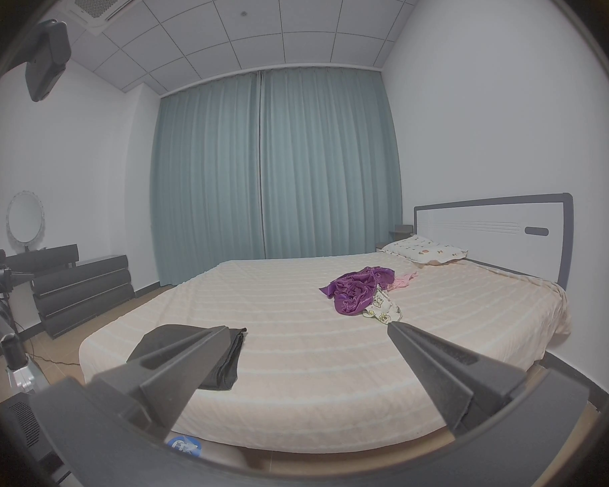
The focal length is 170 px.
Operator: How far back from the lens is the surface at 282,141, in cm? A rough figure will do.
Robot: 184 cm.
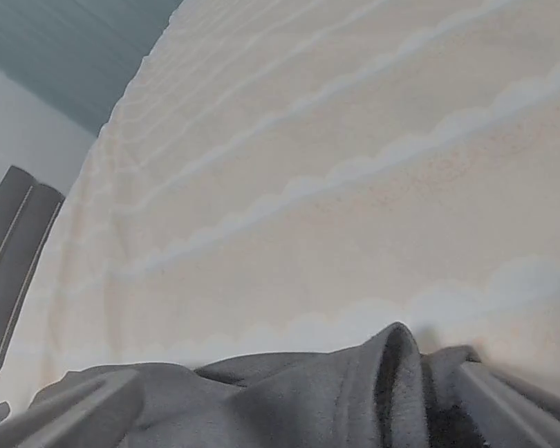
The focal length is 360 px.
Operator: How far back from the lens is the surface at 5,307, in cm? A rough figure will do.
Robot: 149 cm.
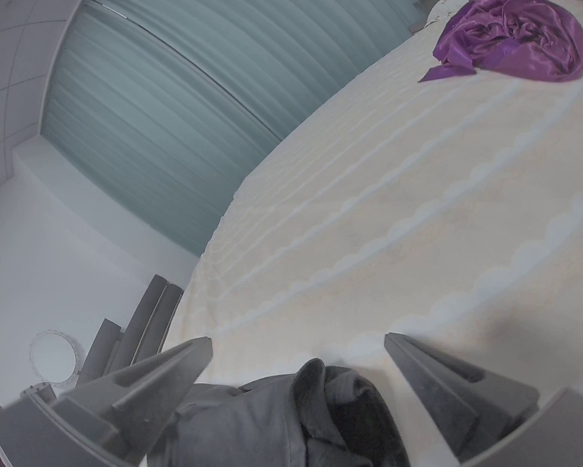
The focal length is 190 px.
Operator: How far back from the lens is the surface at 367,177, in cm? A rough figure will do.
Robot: 23 cm.
